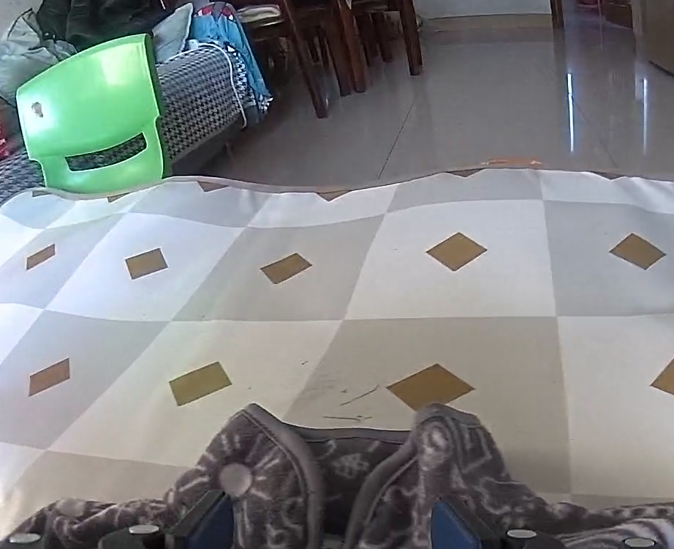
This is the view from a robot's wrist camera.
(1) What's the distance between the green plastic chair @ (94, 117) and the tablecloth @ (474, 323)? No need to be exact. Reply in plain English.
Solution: Best guess: 28 in.
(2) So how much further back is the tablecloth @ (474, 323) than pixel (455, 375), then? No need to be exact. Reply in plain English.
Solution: Close to 2 in.
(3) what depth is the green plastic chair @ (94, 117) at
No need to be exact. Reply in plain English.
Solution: 32 in.
